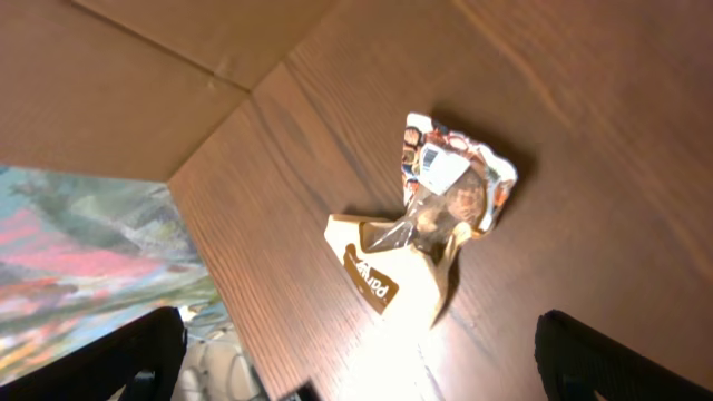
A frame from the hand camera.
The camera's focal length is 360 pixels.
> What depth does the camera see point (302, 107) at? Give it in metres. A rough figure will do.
0.44 metres, roughly.
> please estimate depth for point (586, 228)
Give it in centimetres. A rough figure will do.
Somewhere near 32 centimetres.
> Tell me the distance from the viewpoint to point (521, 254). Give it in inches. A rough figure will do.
Roughly 13 inches from the viewpoint.
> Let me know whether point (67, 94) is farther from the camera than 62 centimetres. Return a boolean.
False
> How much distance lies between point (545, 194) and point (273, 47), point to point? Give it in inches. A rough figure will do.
Around 14 inches, point to point.
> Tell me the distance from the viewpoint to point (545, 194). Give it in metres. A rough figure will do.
Roughly 0.33 metres.
